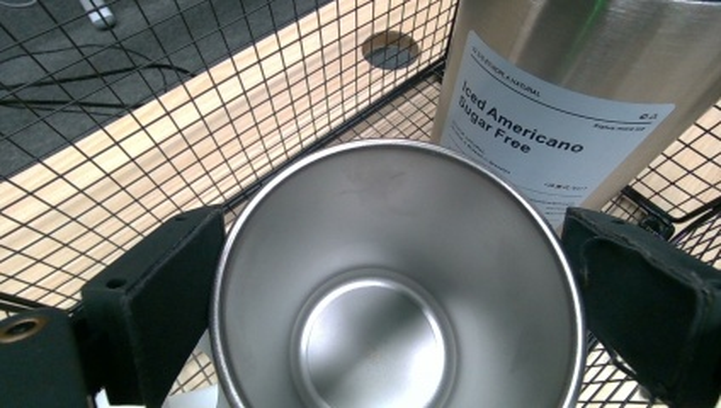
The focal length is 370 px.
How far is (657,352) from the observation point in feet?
0.22

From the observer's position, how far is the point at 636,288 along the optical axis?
0.07m

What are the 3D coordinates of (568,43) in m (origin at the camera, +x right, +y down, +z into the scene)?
(0.053, -0.040, 0.091)

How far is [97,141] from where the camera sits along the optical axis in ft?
0.92

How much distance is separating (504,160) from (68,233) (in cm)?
27.1

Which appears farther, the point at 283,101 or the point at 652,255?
the point at 283,101

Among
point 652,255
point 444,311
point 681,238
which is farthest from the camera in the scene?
point 681,238

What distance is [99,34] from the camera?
46.87 inches

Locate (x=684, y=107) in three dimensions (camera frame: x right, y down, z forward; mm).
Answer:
(88, -26, 99)

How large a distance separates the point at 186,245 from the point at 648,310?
0.09m

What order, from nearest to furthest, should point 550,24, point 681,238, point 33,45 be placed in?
point 550,24, point 681,238, point 33,45

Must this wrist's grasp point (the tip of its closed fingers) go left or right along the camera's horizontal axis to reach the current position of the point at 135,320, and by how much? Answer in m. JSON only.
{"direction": "left", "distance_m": 0.046}

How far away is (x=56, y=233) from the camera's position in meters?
0.24

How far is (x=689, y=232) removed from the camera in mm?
235

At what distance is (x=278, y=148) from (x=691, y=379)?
247 mm

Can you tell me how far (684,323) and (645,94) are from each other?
0.202 ft

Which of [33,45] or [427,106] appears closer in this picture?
[427,106]

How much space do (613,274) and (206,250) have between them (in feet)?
0.28

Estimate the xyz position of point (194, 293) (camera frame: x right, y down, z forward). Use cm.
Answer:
(-3.4, 1.9, 7.6)

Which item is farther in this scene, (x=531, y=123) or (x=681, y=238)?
(x=681, y=238)

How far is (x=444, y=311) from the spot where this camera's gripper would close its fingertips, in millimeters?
31

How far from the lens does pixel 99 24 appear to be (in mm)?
1185

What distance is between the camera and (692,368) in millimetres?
60

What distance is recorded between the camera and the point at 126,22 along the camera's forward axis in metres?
1.22

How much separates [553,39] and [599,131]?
32mm

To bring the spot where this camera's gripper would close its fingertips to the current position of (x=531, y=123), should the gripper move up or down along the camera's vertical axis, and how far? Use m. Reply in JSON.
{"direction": "up", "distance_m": 0.031}

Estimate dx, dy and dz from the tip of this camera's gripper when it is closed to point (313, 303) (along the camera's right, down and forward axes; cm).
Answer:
(-2.4, 2.4, 0.0)
